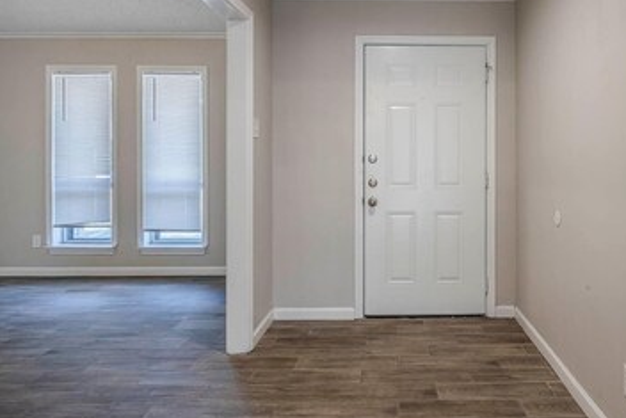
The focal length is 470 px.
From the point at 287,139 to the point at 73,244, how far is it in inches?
120

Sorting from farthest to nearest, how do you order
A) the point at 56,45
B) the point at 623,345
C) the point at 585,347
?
1. the point at 56,45
2. the point at 585,347
3. the point at 623,345

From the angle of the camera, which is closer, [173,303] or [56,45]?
[173,303]

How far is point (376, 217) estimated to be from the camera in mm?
3522

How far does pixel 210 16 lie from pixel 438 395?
3681 mm

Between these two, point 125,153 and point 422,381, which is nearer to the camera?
point 422,381

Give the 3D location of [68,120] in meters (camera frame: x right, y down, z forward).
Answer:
(-2.45, -0.95, 5.29)

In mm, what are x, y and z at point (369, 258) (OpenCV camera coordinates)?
(443, 359, 3566)

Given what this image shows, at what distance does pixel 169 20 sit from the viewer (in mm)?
4558

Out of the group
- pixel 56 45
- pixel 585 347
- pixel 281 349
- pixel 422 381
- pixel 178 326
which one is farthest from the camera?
pixel 56 45

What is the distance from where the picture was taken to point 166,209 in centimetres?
525

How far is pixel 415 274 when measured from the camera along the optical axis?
11.6 ft

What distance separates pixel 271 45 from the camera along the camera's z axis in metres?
3.43

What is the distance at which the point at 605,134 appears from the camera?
5.98 ft

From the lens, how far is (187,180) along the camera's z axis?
5.18 m

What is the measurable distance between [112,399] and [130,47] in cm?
362

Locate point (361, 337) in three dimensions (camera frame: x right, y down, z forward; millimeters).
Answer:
(358, 845, 3283)

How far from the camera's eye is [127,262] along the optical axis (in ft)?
17.6

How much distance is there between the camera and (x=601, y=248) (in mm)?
1935

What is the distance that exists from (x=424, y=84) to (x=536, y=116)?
2.92 ft

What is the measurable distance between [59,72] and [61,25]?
0.50 metres

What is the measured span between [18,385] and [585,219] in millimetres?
3104

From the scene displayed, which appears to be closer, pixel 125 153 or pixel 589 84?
pixel 589 84
